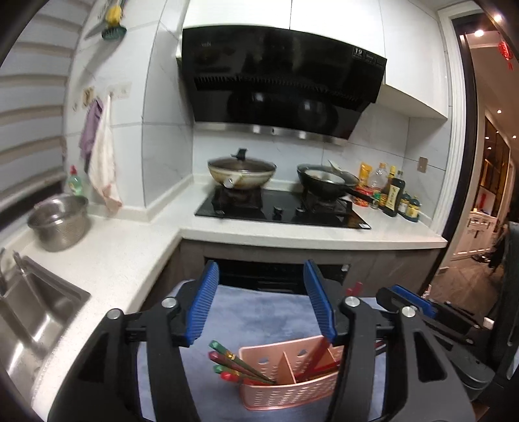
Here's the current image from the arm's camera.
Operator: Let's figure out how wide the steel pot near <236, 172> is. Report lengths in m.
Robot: 0.174
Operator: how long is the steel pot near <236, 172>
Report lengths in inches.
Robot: 10.1
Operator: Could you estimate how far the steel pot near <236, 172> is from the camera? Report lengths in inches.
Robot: 31.4
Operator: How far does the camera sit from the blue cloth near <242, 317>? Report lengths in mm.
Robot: 413
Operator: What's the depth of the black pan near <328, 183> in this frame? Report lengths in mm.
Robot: 838
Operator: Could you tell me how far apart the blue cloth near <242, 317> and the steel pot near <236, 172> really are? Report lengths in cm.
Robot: 55.8
